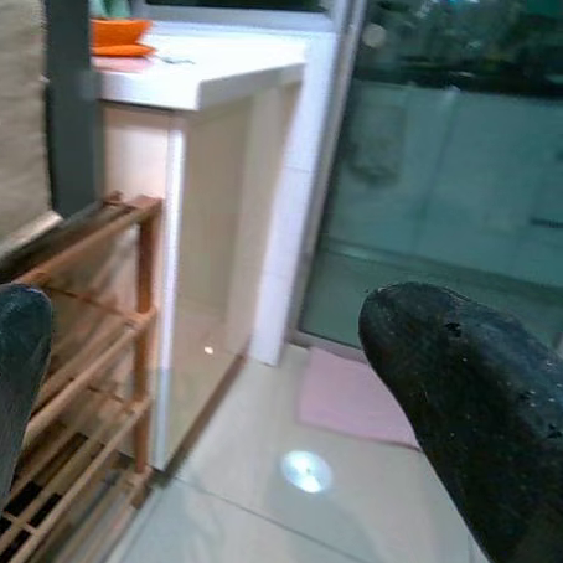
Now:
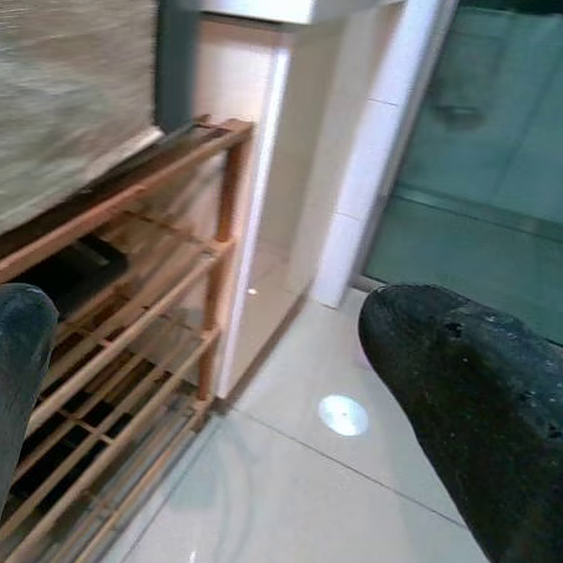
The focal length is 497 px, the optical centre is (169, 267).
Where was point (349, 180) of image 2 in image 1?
[275, 241]
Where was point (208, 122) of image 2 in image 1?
[120, 199]
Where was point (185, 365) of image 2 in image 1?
[118, 436]
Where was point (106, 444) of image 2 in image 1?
[29, 534]
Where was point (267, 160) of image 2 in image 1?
[179, 232]
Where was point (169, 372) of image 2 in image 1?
[102, 444]
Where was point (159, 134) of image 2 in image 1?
[58, 219]
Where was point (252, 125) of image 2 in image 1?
[160, 201]
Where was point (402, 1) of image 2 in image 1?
[299, 82]
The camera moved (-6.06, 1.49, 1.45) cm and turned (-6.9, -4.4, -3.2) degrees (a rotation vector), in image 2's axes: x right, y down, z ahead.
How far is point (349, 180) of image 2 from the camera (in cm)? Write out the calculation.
Match in image 1: (275, 241)
Lens distortion: small
Corrected for the turn = (275, 241) rotated by (6.9, 4.4, 3.2) degrees = (320, 186)
Shift in x = 320 - 349 = -29 px
Pixels from centre = 320 - 169 = 151 px
Depth = (focal length × move right - pixels from centre × move ahead) / shift = (497 × (-6.06) - 151 × 1.45) / (-29) = (-3011.82 - 218.95) / (-29) = -3230.77 / (-29) = 111.4 cm
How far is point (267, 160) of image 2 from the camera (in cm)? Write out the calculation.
Match in image 1: (179, 232)
Lens distortion: small
Corrected for the turn = (179, 232) rotated by (6.9, 4.4, 3.2) degrees = (221, 172)
Shift in x = 221 - 267 = -46 px
Pixels from centre = 221 - 169 = 52 px
Depth = (focal length × move right - pixels from centre × move ahead) / shift = (497 × (-6.06) - 52 × 1.45) / (-46) = (-3011.82 - 75.4) / (-46) = -3087.22 / (-46) = 67.1 cm
